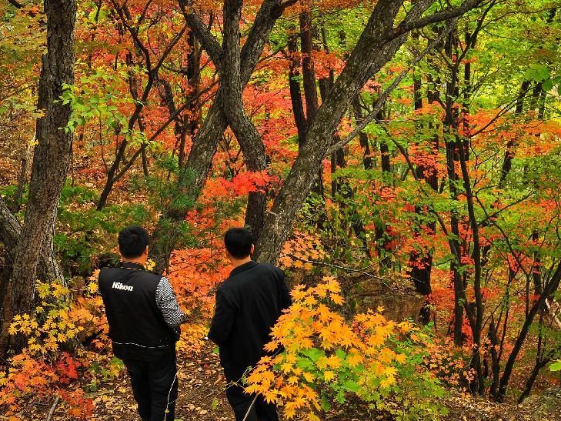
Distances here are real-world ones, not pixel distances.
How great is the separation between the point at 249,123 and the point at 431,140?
734 cm

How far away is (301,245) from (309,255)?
0.97 ft

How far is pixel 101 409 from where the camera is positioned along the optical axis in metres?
5.78

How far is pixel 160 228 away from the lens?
22.1 ft

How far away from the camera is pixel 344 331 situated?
11.4 feet

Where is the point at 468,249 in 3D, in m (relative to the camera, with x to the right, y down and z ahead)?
(5.49, 1.15, 12.89)

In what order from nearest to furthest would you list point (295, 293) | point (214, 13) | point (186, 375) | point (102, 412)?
1. point (295, 293)
2. point (102, 412)
3. point (186, 375)
4. point (214, 13)

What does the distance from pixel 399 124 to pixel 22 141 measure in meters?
10.2

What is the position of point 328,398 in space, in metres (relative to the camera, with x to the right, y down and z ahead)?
(0.66, 2.60, 6.03)

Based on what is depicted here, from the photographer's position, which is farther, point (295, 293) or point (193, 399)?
point (193, 399)

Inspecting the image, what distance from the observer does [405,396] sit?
18.2ft

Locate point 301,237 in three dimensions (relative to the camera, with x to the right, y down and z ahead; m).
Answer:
(0.45, 0.59, 9.63)

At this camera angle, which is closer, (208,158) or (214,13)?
(208,158)

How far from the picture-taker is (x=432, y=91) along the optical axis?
9.88m

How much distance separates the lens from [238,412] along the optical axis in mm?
3753

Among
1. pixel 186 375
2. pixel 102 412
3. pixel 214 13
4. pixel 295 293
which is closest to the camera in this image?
pixel 295 293

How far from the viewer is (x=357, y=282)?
418 inches

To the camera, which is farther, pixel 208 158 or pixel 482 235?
pixel 482 235

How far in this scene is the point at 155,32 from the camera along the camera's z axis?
11117mm

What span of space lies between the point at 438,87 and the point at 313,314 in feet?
27.4

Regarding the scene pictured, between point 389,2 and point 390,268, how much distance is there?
7.77m

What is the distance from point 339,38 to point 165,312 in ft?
38.6

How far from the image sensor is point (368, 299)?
10756 mm
